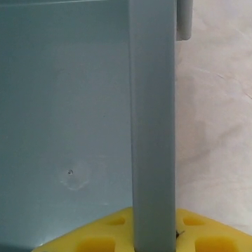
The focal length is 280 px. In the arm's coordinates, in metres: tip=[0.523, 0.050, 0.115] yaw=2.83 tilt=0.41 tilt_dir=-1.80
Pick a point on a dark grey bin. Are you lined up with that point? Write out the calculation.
Dark grey bin: at (48, 111)
Spot straight below the gripper: (154, 222)
Error right in the image ≈ -0.076 m
Error up in the image ≈ 0.037 m
Image right, in the arm's axes = (cos(yaw), sin(yaw)) = (cos(2.83), sin(2.83)) = (-0.952, 0.307)
Image up, in the arm's axes = (-sin(yaw), cos(yaw)) = (-0.307, -0.952)
Move = error right × image right + error up × image up = -0.076 × (-0.952, 0.307) + 0.037 × (-0.307, -0.952) = (0.061, -0.059) m
New position = tip + move = (0.523, 0.050) + (0.061, -0.059) = (0.584, -0.009) m
Length of the move = √(0.061² + (-0.059)²) = 0.085 m
Lined up (within 0.02 m)? 0.085 ≥ 0.02, so no
